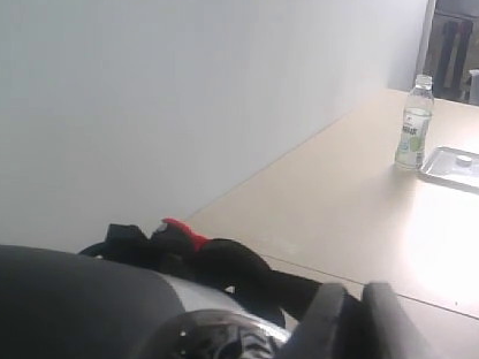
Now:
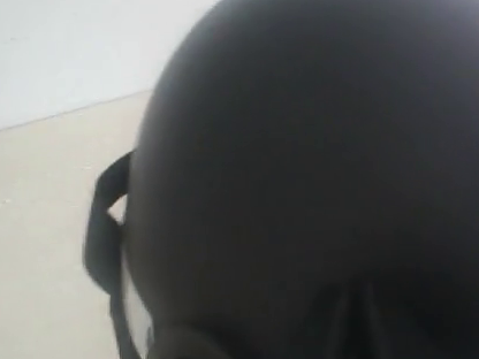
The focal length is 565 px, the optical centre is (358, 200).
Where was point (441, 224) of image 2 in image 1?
out of view
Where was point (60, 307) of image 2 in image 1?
out of view
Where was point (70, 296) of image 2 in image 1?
out of view
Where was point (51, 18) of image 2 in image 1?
out of view
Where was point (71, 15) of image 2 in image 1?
out of view
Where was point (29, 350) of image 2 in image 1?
out of view
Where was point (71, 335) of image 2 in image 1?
out of view
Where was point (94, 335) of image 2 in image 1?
out of view
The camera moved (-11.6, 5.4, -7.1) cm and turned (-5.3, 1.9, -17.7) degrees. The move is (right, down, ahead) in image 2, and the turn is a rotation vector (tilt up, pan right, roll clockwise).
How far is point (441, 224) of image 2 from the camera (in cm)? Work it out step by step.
In image 1: out of view, so can't triangulate
Depth by eye ≈ 11.2 cm
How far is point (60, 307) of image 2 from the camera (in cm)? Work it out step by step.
In image 1: out of view, so can't triangulate
Depth by eye ≈ 49.5 cm
